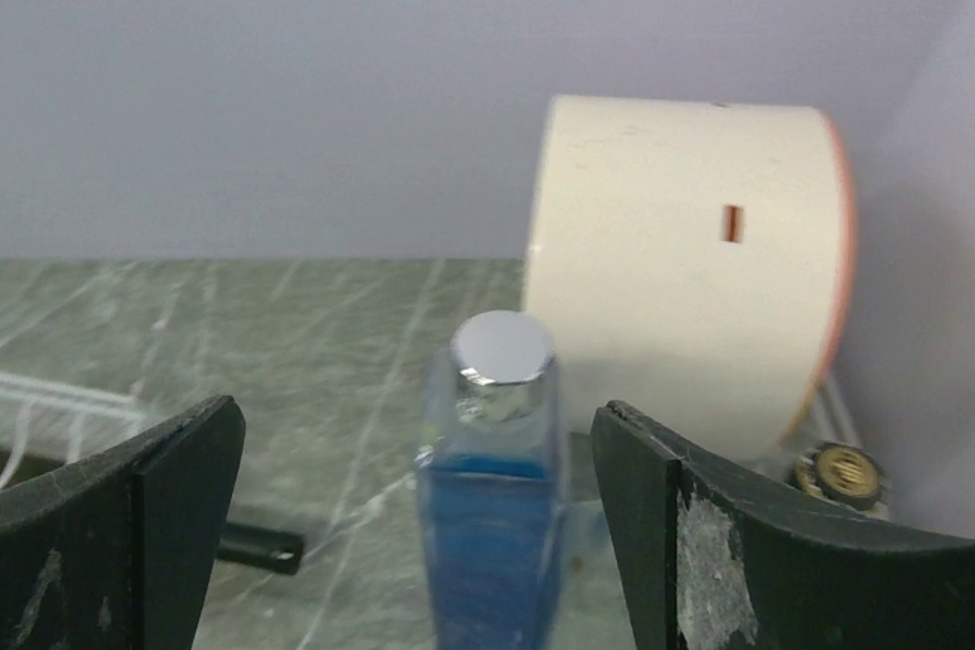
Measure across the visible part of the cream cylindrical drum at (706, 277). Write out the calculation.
Actual size ≈ 17.1 cm
Opposite edges: (526, 265), (850, 288)
Size in the image = √((850 − 526)² + (288 − 265)²) = 325 px
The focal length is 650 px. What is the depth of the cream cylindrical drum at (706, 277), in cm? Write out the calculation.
Depth = focal length × actual size ÷ size in the image = 650 × 17.1 ÷ 325 = 34.2 cm
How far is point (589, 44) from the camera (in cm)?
50.3
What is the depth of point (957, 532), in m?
0.461
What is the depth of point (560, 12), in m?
0.486
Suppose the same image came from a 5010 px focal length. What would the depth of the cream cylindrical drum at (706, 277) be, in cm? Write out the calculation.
Depth = focal length × actual size ÷ size in the image = 5010 × 17.1 ÷ 325 = 263.6 cm
